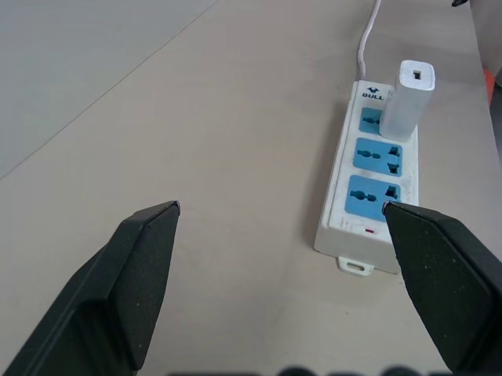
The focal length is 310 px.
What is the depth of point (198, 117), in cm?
30.5
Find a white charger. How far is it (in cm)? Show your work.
Location: (408, 101)
Endpoints: (393, 140), (422, 62)
Size in pixels = sqrt((422 - 393)**2 + (140 - 62)**2) = 83 px
Actual size ~ 5.7 cm
Depth = focal length * actual size / size in pixels = 310 * 5.7 / 83 = 21.3 cm
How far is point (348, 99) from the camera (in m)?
0.323
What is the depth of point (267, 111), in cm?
30.9
